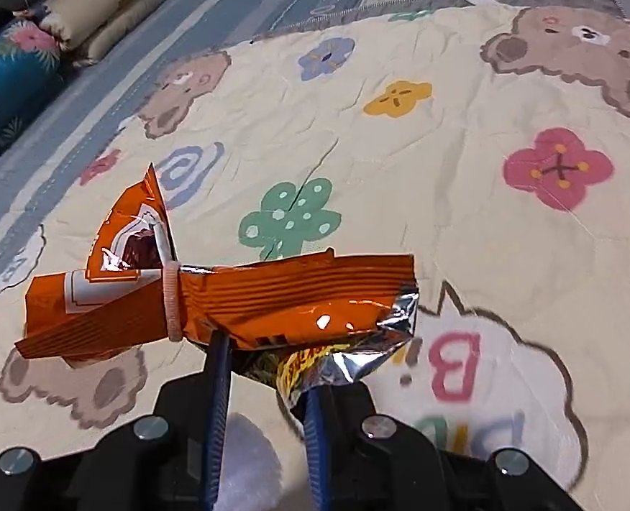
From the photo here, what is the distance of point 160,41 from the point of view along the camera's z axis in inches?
45.43

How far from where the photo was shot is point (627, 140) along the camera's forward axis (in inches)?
10.79

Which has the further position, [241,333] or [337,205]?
[337,205]

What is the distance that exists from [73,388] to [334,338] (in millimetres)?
357

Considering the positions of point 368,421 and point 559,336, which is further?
point 559,336

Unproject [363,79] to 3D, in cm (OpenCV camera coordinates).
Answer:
(5.6, -19.1, 45.6)

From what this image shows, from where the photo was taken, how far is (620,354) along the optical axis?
203mm

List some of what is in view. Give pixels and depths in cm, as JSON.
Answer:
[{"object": "orange snack wrapper", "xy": [218, 304], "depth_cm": 12.1}]

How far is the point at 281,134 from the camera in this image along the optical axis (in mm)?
461

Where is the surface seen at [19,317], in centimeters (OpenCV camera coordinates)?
(-35.9, 8.2, 45.1)

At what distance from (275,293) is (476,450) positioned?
0.555 ft

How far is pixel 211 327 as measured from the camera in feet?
0.393

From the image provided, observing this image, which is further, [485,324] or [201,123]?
[201,123]

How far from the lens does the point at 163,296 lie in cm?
13.3

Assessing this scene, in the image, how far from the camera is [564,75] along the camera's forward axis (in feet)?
1.099

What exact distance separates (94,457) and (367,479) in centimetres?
5.0

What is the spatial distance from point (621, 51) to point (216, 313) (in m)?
0.446

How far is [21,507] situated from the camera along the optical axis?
5.1cm
